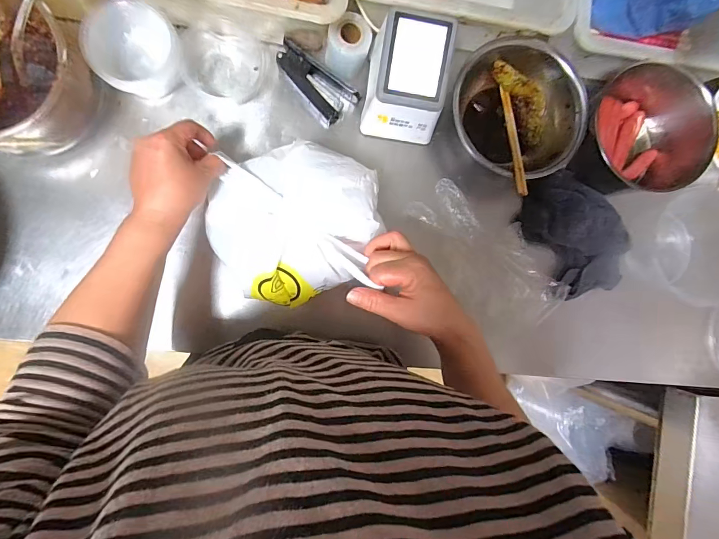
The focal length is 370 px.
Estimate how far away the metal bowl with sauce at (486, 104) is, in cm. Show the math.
Opposite edges: (528, 37), (528, 179)
Physical size ~ 19.6 cm
Size in pixels = 179 - 37 = 142 px
Distance = focal length * physical size / size in pixels = 370 * 19.6 / 142 = 51.1 cm
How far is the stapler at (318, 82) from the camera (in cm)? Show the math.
Opposite edges: (276, 54), (350, 110)
Physical size ~ 12.6 cm
Size in pixels = sqrt((350 - 276)**2 + (110 - 54)**2) = 93 px
Distance = focal length * physical size / size in pixels = 370 * 12.6 / 93 = 50.1 cm
